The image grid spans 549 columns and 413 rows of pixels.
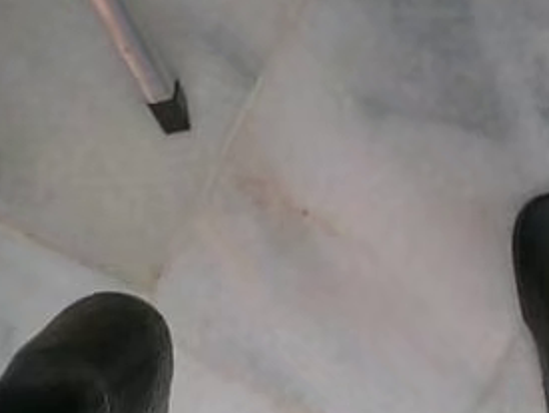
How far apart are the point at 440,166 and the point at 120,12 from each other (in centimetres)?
25.9

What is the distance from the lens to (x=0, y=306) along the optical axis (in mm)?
658

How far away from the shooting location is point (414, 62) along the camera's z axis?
60.1cm

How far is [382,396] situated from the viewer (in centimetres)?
60.9

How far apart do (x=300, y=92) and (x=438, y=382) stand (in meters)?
0.244

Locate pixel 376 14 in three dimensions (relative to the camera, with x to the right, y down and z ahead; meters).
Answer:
(0.077, -0.139, 0.604)

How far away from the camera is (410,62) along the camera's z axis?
601 mm

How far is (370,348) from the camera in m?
0.611

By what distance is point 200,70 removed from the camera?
625 millimetres

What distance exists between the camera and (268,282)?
622mm

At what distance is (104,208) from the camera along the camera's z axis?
64.1 cm

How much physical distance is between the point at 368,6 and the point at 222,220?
0.632ft

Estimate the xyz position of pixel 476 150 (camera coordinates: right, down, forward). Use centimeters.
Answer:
(15.2, -4.1, 59.4)

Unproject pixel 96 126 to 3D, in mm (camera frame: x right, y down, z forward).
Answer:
(-133, -59, 640)

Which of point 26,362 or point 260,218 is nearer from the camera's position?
point 26,362

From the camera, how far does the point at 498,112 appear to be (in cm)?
59.1

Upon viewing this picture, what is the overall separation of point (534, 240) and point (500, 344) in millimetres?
86

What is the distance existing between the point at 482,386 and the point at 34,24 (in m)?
0.439

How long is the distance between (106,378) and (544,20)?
0.569 metres

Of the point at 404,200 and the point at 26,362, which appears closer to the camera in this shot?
the point at 26,362
